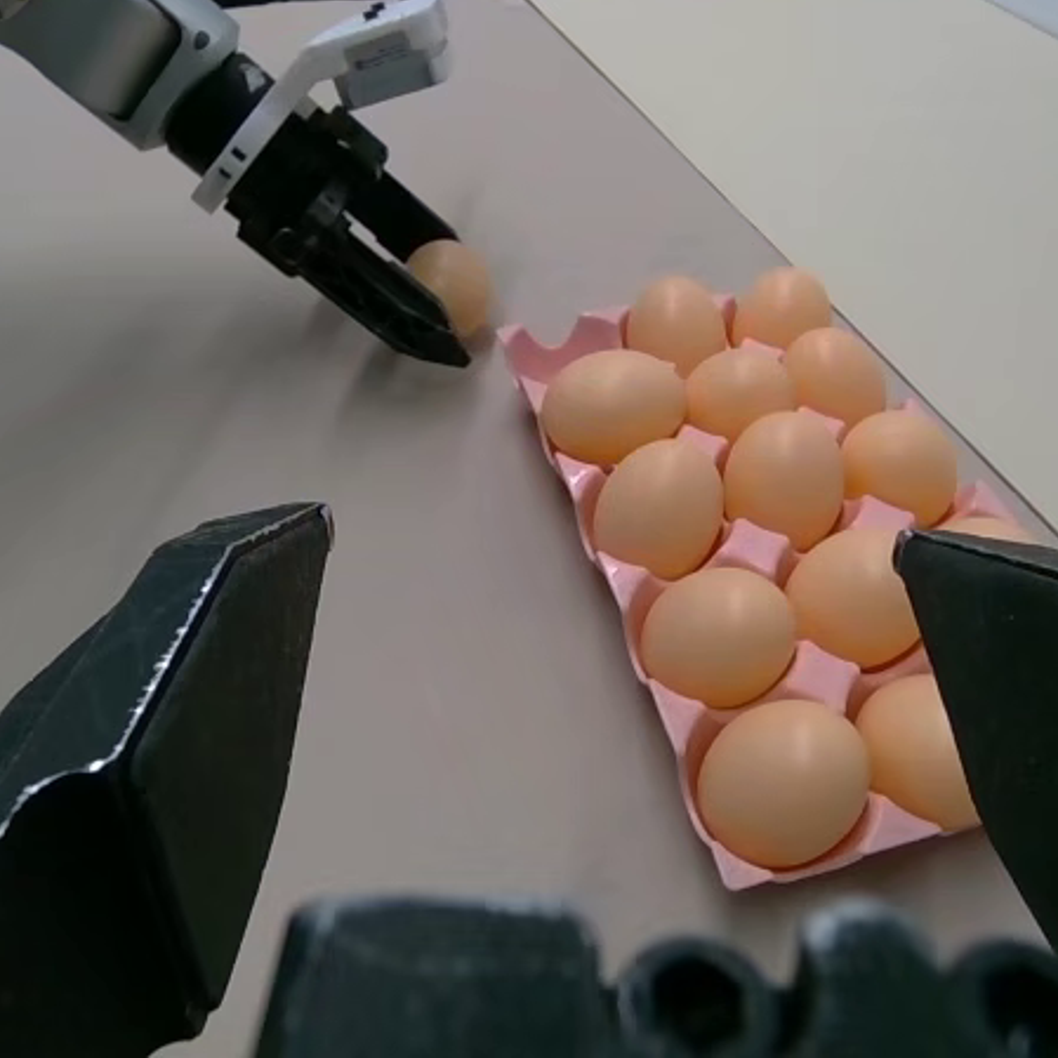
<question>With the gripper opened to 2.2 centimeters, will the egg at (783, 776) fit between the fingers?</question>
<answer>no</answer>
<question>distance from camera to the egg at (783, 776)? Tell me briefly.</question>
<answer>The camera is separated from the egg at (783, 776) by 23.1 centimeters.</answer>
